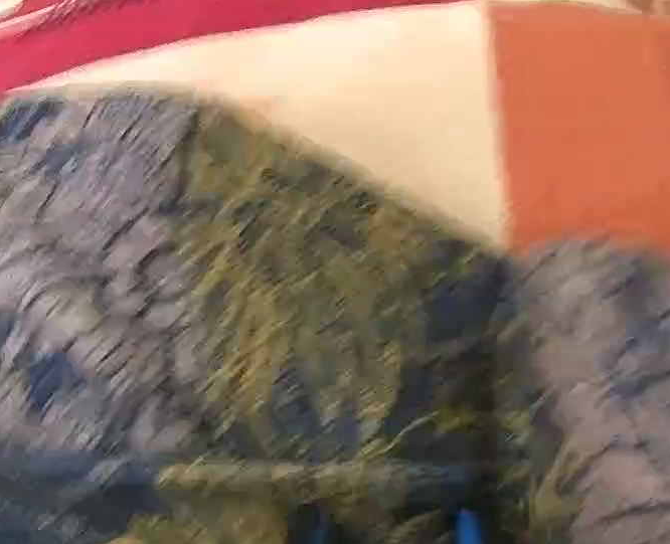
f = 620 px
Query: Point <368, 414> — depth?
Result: Approximately 0.117 m
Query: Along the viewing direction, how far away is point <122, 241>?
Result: Approximately 0.135 m
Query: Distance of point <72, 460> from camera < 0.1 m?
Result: No
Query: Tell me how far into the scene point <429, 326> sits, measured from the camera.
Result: Approximately 0.125 m
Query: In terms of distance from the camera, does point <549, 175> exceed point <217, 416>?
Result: Yes
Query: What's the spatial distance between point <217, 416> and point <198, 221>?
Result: Approximately 0.043 m
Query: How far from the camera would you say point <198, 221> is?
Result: Approximately 0.135 m
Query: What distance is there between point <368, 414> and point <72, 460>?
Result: Approximately 0.066 m
